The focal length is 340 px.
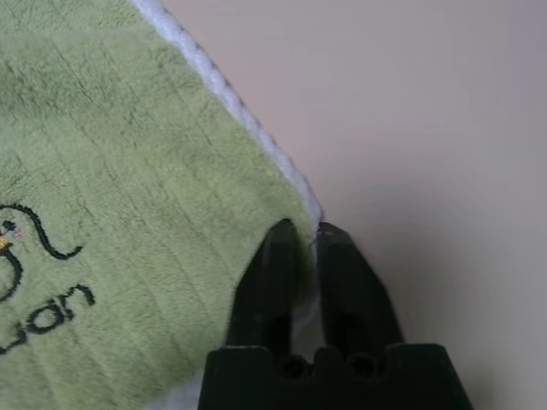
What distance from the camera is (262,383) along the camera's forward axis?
0.202 feet

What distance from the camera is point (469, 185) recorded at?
12.7 centimetres

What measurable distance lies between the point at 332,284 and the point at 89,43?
0.413ft

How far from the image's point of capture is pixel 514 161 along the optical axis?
0.428ft

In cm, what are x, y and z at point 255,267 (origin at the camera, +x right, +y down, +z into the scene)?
(-0.4, 1.8, 10.1)

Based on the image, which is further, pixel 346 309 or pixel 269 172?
pixel 269 172

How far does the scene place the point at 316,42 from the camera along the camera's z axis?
0.440 feet

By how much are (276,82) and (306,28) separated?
0.091 feet

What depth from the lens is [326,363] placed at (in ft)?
0.213

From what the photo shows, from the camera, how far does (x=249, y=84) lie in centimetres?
12.8

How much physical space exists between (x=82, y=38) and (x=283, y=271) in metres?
0.117

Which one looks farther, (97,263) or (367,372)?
(97,263)

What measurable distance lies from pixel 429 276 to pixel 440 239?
0.014 meters

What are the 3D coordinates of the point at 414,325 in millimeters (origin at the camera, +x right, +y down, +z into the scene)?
(50, 40, 115)

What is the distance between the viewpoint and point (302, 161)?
0.406 feet

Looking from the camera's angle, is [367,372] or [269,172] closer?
[367,372]

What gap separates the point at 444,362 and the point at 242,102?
103mm

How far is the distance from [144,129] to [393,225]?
0.324 ft

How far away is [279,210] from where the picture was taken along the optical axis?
123 mm

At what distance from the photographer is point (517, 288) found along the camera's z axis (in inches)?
4.74

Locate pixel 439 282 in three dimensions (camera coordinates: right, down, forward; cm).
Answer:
(6.0, 2.7, 11.9)
